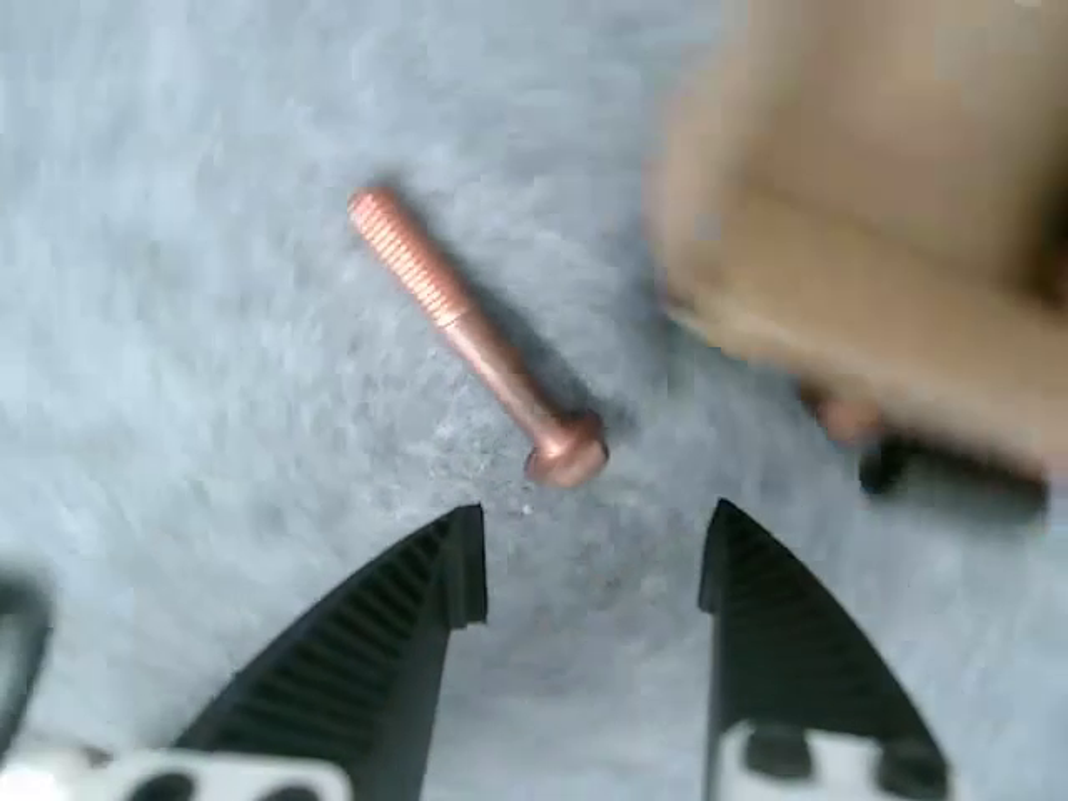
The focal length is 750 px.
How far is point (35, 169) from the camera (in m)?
0.150
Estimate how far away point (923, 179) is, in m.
0.140
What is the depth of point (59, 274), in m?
0.161
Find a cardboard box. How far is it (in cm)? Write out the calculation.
Location: (868, 219)
Edge pixels: (651, 238), (1043, 238)
Size in pixels = 1043 - 651 = 392 px
Physical size ~ 7.4 cm
Depth = focal length * physical size / size in pixels = 750 * 7.4 / 392 = 14.2 cm
